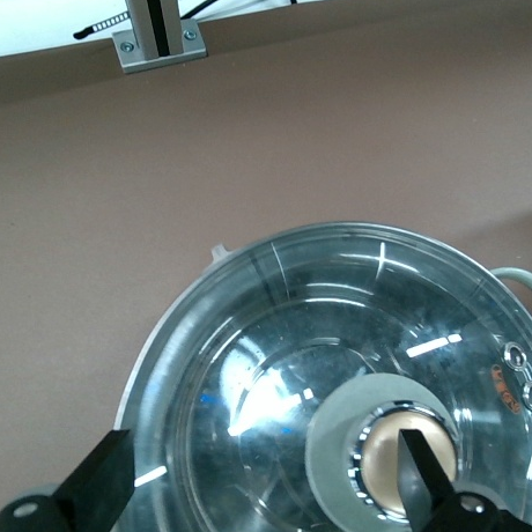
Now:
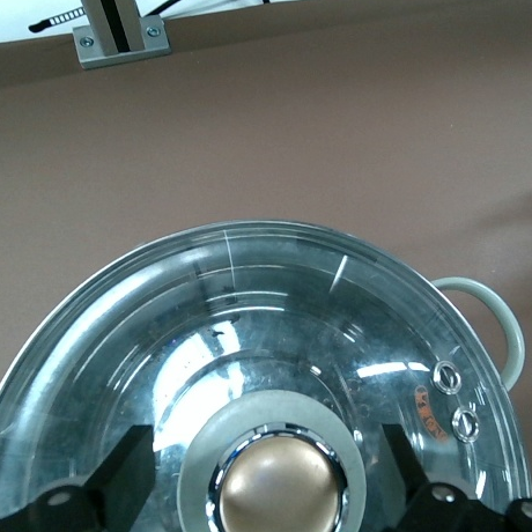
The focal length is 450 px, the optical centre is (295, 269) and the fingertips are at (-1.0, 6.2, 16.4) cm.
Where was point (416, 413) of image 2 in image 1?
[494, 388]
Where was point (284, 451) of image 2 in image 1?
[409, 422]
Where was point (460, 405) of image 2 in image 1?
[527, 380]
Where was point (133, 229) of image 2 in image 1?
[186, 228]
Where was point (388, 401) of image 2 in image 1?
[470, 379]
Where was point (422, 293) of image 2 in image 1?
[483, 282]
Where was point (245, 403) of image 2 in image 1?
[356, 386]
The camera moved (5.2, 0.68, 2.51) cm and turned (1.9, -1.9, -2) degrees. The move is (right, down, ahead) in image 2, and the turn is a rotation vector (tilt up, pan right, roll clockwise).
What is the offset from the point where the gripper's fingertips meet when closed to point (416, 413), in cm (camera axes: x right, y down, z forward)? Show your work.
In image 1: (494, 388)
Lens distortion: small
With the camera's turn undone = (494, 388) rotated by (-1.9, 1.9, 2) degrees = (509, 413)
Shift in x = 509 - 416 = 93 px
Pixels from centre = 509 - 295 = 214 px
Depth = (focal length × move right - pixels from centre × move ahead) / shift = (450 × 5.2 - 214 × 2.51) / 93 = (2340 - 537.14) / 93 = 1802.86 / 93 = 19.4 cm
Right of the camera = (x - centre x) × depth / focal length = (416 - 295) × 19.4 / 450 = 5.2 cm
Down from the camera = (y - centre y) × depth / focal length = (413 - 269) × 19.4 / 450 = 6.2 cm
From the fingertips = (right, down, depth) - fingertips = (5.2, 6.2, 19.4) - (-1.0, 6.2, 16.4) = (6.2, 0.0, 3.0) cm
Would closing now pinch that exact spot? no
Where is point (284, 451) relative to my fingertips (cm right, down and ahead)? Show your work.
In image 1: (409, 422)
Lens distortion: small
With the camera's turn undone = (409, 422) rotated by (-1.9, 1.9, 2) degrees = (421, 445)
Shift in x = 421 - 284 = 137 px
Pixels from centre = 421 - 295 = 126 px
Depth = (focal length × move right - pixels from centre × move ahead) / shift = (450 × 5.2 - 126 × 2.51) / 137 = (2340 - 316.26) / 137 = 2023.74 / 137 = 14.8 cm
Right of the camera = (x - centre x) × depth / focal length = (284 - 295) × 14.8 / 450 = -0.4 cm
Down from the camera = (y - centre y) × depth / focal length = (451 - 269) × 14.8 / 450 = 6.0 cm
From the fingertips = (right, down, depth) - fingertips = (-0.4, 6.0, 14.8) - (-1.0, 6.2, 16.4) = (0.6, -0.2, -1.6) cm
Would closing now pinch that exact spot? yes
